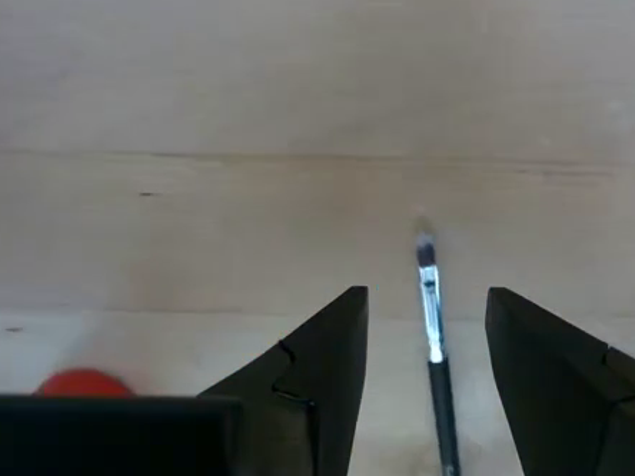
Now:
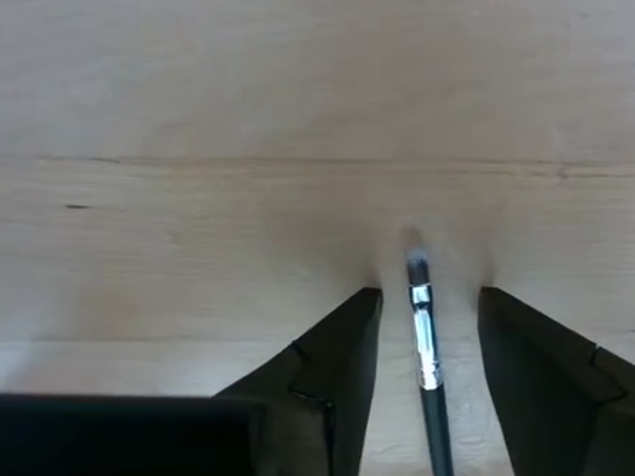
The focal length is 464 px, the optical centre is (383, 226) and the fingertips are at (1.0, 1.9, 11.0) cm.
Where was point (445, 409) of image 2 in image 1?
[450, 388]
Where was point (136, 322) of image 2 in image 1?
[182, 294]
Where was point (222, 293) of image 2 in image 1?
[254, 270]
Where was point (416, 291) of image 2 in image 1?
[424, 271]
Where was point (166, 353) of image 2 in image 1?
[209, 325]
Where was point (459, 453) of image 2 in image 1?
[465, 431]
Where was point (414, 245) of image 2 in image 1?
[422, 232]
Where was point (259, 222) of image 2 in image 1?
[292, 210]
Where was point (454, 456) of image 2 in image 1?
[459, 435]
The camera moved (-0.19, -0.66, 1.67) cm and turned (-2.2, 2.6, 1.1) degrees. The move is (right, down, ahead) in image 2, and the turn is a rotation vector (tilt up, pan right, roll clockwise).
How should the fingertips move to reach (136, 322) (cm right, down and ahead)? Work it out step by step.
Match in image 1: (182, 294)
Lens distortion: small
Corrected for the turn = (182, 294) rotated by (2.2, -2.6, -1.1) degrees = (159, 281)
Parallax in y = 281 - 322 = -41 px
Pixels from centre = 281 - 226 = 55 px
Depth = (focal length * move down - pixels from centre * move ahead) / parallax = (464 * (-0.66) - 55 * 1.67) / (-41) = (-306.24 - 91.85) / (-41) = -398.09 / (-41) = 9.7 cm
Right of the camera = (x - centre x) * depth / focal length = (136 - 383) * 9.7 / 464 = -5.2 cm
Down from the camera = (y - centre y) * depth / focal length = (322 - 226) * 9.7 / 464 = 2.0 cm
From the fingertips = (right, down, depth) - fingertips = (-5.2, 2.0, 9.7) - (1.0, 1.9, 11.0) = (-6.2, 0.1, -1.3) cm
Is that point where the fingertips would close? no
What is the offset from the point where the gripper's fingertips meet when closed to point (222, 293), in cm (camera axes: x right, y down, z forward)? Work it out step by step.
Match in image 1: (254, 270)
Lens distortion: small
Corrected for the turn = (254, 270) rotated by (2.2, -2.6, -1.1) degrees = (232, 255)
Parallax in y = 255 - 293 = -38 px
Pixels from centre = 255 - 226 = 29 px
Depth = (focal length * move down - pixels from centre * move ahead) / parallax = (464 * (-0.66) - 29 * 1.67) / (-38) = (-306.24 - 48.43) / (-38) = -354.67 / (-38) = 9.3 cm
Right of the camera = (x - centre x) * depth / focal length = (222 - 383) * 9.3 / 464 = -3.2 cm
Down from the camera = (y - centre y) * depth / focal length = (293 - 226) * 9.3 / 464 = 1.3 cm
From the fingertips = (right, down, depth) - fingertips = (-3.2, 1.3, 9.3) - (1.0, 1.9, 11.0) = (-4.2, -0.6, -1.7) cm
Is that point where the fingertips would close? maybe
